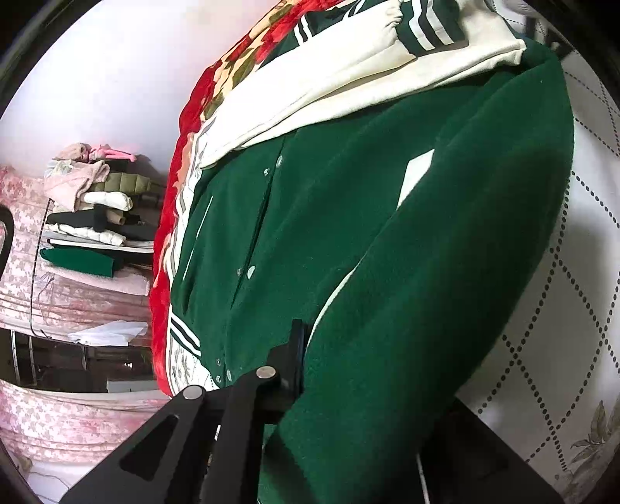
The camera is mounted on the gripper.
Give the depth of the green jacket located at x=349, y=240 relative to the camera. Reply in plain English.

Depth: 0.167 meters.

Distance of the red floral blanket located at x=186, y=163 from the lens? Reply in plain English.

It's about 0.599 meters away.

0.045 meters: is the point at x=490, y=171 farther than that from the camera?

yep

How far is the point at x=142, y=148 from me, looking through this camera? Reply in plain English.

1.257 meters.

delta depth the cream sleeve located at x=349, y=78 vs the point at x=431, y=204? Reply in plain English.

It's 0.075 meters deeper.

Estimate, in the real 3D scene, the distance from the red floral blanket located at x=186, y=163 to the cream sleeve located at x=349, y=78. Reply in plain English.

It's about 0.611 meters.

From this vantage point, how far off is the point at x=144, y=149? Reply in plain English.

The point at x=144, y=149 sits about 1.270 meters away.

